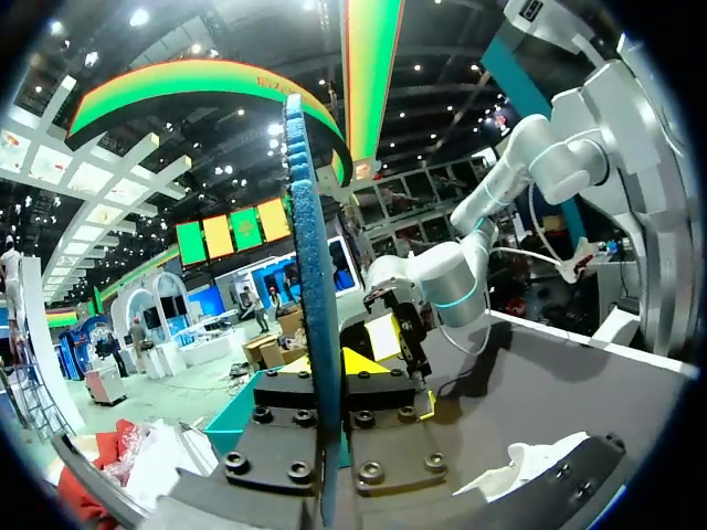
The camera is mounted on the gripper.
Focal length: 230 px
Tell me how far into the scene point (447,84) sits, measured from the camera.
[1] 4662 millimetres [2] 2279 millimetres [3] 9538 millimetres
1
What's the depth to point (454,392)?
[1] 987 millimetres [2] 458 millimetres
2
Can you see whether point (362,339) or point (479,199) is farther from the camera?
[1] point (479,199) [2] point (362,339)
1
how far point (454,392) from point (447,84)
[1] 5179 millimetres [2] 7314 millimetres
2
Point (320,142) is how far from the camera?
[1] 6135 millimetres [2] 11457 millimetres [3] 21394 millimetres
1
In this picture, how far from the camera is point (326,366)?
[1] 71 millimetres [2] 117 millimetres [3] 44 millimetres [4] 192 millimetres
1
How far is point (446,119) from me, looking through this camera?
[1] 21162 millimetres [2] 3442 millimetres [3] 6305 millimetres [4] 11551 millimetres
3
